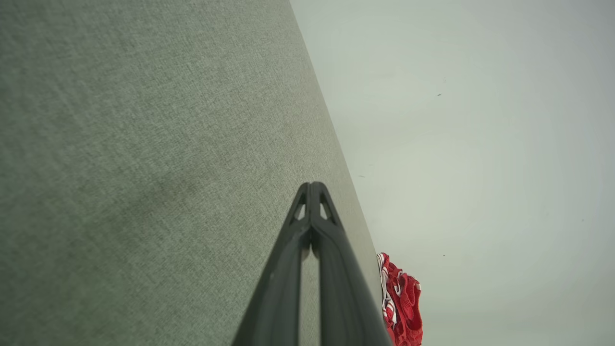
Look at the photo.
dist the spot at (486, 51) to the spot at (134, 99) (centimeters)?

approximately 57.9 centimeters

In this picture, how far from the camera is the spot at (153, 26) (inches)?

approximately 4.9 inches

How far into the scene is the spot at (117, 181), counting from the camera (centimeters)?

approximately 10.3 centimeters

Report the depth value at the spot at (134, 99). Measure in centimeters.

approximately 11.1 centimeters

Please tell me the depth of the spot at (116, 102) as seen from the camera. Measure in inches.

approximately 4.1 inches

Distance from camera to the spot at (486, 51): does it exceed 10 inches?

yes

